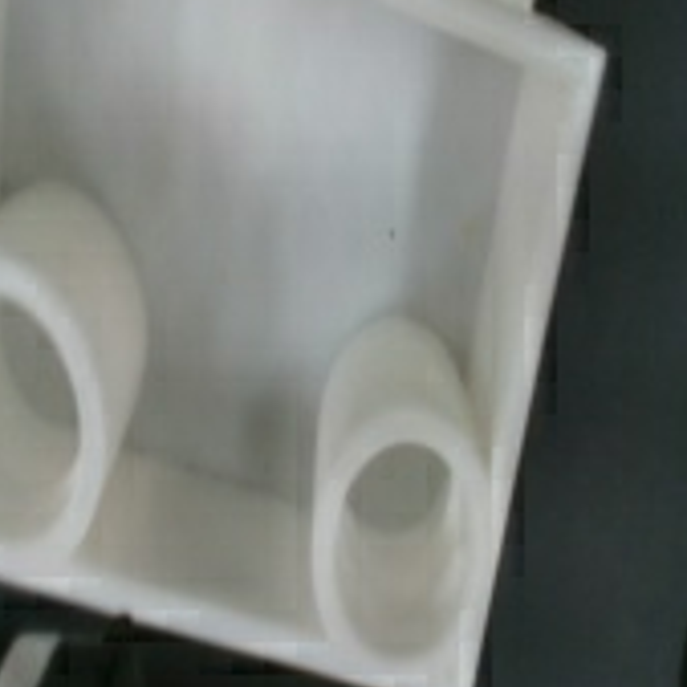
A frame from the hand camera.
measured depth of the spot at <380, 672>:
117 mm
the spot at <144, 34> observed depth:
120 mm
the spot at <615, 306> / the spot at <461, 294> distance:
33 mm
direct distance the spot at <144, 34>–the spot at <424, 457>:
73 mm
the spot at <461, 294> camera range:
130 mm
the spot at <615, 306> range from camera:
133 mm
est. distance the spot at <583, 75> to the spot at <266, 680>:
103 mm
